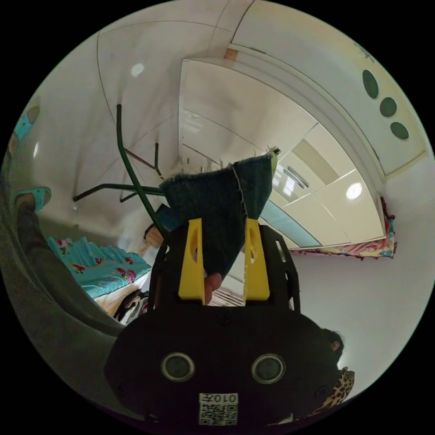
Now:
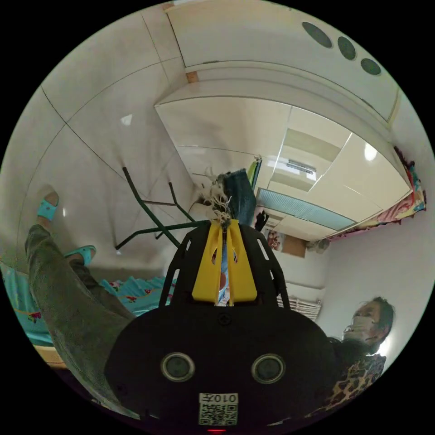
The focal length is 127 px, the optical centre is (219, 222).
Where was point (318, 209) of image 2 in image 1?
[291, 222]
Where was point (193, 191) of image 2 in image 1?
[175, 163]
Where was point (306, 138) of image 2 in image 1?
[314, 155]
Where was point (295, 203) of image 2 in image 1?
[272, 209]
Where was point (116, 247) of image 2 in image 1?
[74, 198]
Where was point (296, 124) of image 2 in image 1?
[312, 139]
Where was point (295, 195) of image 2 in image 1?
[276, 202]
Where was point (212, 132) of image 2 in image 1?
[228, 109]
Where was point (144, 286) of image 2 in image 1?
[96, 254]
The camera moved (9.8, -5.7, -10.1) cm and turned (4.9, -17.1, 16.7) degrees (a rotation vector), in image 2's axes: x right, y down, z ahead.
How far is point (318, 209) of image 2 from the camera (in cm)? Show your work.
In image 1: (291, 222)
Lens distortion: too large to triangulate
Estimated depth ≈ 125.4 cm
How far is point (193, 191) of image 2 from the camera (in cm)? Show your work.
In image 1: (175, 163)
Lens distortion: too large to triangulate
Estimated depth ≈ 182.4 cm
